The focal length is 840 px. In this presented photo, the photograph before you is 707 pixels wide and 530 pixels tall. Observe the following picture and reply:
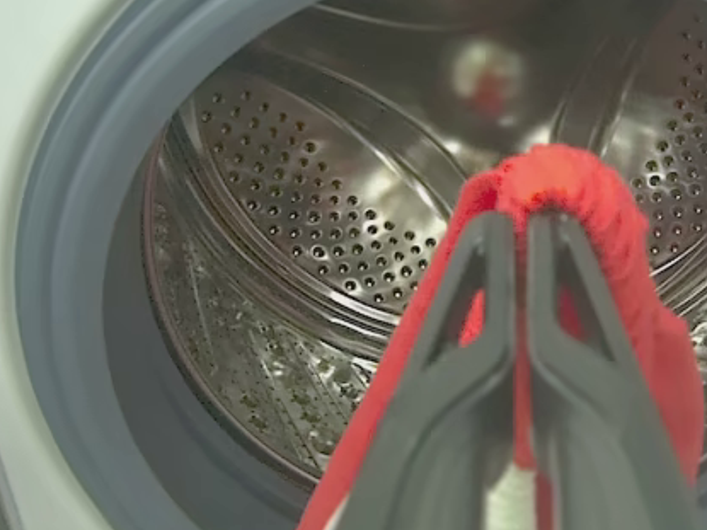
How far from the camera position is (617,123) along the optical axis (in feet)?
2.126

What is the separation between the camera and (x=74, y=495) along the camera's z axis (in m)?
0.358

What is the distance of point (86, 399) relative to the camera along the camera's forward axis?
0.333m

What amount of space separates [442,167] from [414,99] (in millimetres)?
60

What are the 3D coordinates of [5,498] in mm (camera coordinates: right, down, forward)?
(-128, 87, 358)

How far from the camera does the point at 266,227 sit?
74.0 centimetres

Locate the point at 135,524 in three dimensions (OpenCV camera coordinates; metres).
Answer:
(-0.082, 0.100, 0.358)

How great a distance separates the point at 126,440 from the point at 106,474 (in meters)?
0.017

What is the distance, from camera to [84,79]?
0.274 metres

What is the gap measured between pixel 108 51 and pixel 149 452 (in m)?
0.158

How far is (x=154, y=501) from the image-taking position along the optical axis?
35.4 cm

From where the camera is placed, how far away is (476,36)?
0.626m

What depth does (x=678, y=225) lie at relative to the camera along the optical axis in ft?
2.228

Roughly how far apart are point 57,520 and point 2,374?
68mm

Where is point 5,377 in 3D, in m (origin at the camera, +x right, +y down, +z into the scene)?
(-0.121, 0.039, 0.335)

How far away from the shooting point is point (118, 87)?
0.898 ft

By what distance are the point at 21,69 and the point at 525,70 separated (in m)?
0.435
